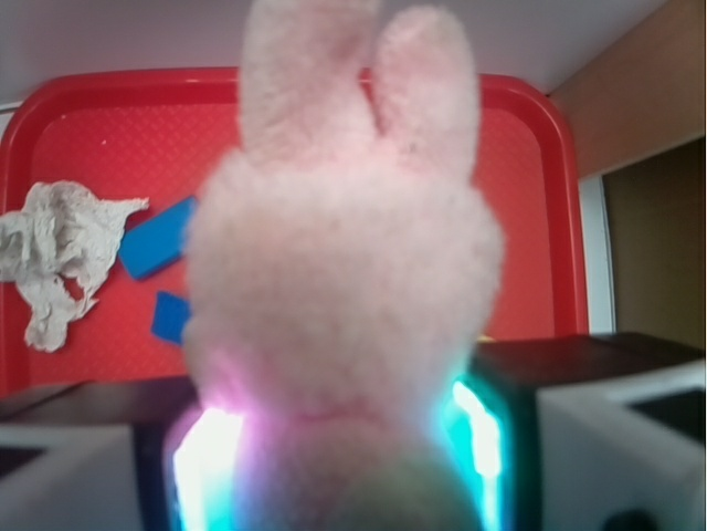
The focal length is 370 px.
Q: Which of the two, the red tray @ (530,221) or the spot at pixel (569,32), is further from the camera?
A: The red tray @ (530,221)
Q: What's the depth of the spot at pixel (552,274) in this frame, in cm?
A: 26cm
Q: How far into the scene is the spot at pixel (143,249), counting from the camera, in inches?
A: 9in
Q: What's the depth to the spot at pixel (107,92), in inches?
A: 9in
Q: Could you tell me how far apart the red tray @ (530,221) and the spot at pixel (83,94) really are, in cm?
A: 33cm
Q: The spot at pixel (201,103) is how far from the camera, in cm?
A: 25cm
